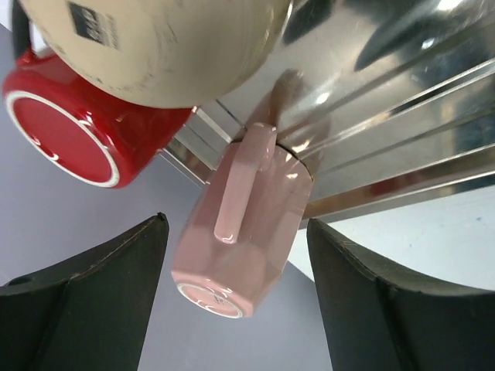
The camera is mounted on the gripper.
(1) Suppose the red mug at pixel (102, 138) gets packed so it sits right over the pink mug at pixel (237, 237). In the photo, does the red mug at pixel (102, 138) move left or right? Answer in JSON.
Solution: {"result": "right"}
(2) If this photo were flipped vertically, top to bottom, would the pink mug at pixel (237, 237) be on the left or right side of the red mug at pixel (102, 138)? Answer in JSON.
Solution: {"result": "right"}
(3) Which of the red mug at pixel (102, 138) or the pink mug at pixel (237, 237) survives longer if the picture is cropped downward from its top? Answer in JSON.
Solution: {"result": "the pink mug"}
